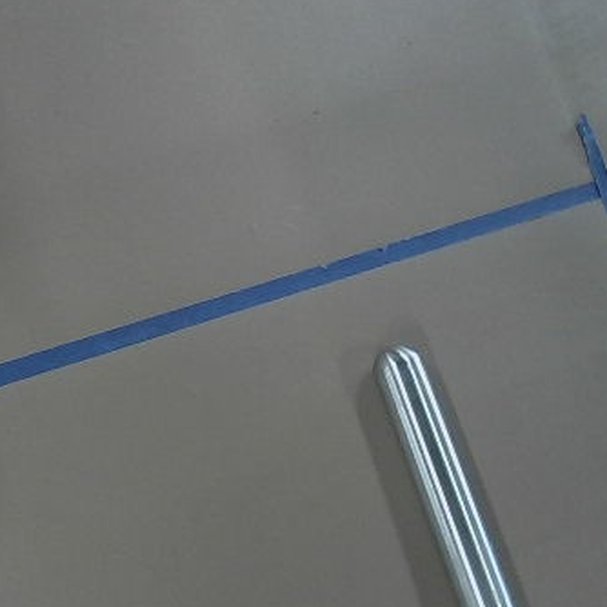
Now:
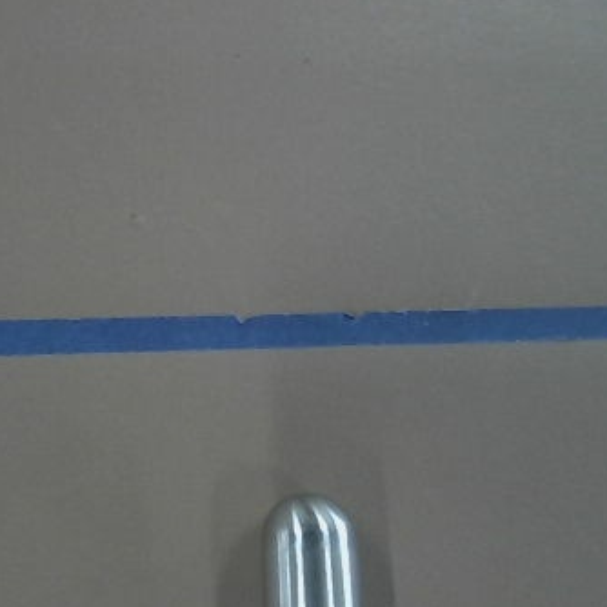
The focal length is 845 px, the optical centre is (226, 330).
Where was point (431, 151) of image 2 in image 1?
[397, 145]
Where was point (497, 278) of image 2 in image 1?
[452, 206]
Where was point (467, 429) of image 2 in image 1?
[460, 292]
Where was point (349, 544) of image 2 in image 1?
[421, 363]
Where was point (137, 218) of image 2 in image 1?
[252, 226]
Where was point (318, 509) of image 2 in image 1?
[401, 351]
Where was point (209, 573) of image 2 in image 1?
[350, 404]
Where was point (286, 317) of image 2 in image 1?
[348, 258]
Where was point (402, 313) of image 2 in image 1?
[408, 239]
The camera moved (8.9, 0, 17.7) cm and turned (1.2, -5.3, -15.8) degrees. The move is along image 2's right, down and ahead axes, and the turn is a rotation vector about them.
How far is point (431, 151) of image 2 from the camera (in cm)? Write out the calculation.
Same point in image 1: (397, 145)
Lens distortion: small
Corrected for the turn = (397, 145) rotated by (-1.2, 5.3, 15.8) degrees = (521, 224)
Shift in x = 521 - 431 = 90 px
Pixels from centre = 521 - 226 = 295 px
Depth = (focal length * move right - pixels from centre * move ahead) / shift = (845 * 8.9 - 295 * 17.7) / 90 = (7520.5 - 5221.5) / 90 = 2299 / 90 = 25.5 cm
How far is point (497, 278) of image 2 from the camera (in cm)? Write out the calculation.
Same point in image 1: (452, 206)
Lens distortion: small
Corrected for the turn = (452, 206) rotated by (-1.2, 5.3, 15.8) degrees = (560, 299)
Shift in x = 560 - 497 = 63 px
Pixels from centre = 560 - 226 = 334 px
Depth = (focal length * move right - pixels from centre * move ahead) / shift = (845 * 8.9 - 334 * 17.7) / 63 = (7520.5 - 5911.8) / 63 = 1608.7 / 63 = 25.5 cm
